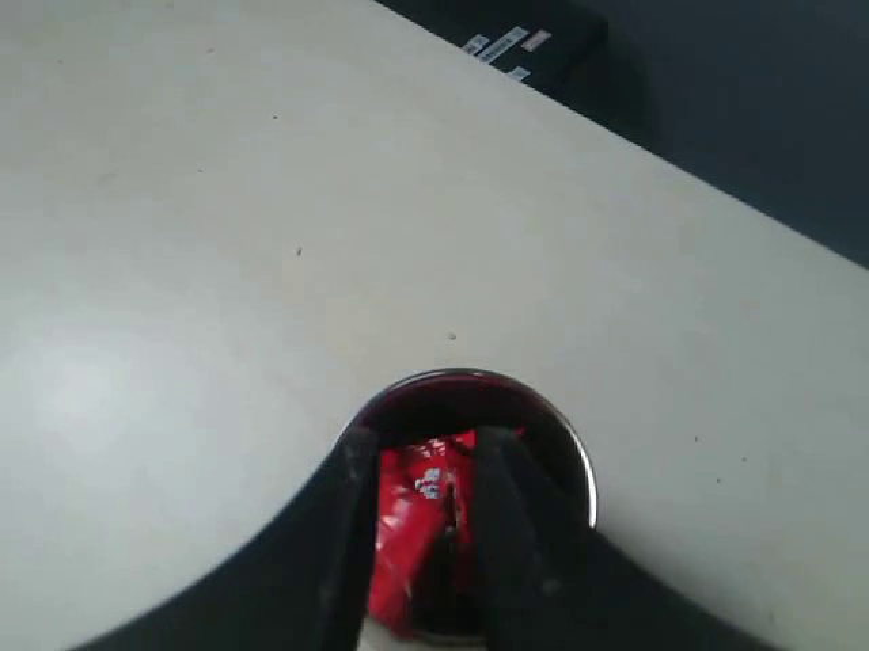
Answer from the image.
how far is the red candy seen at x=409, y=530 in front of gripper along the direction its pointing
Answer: 1.8 centimetres
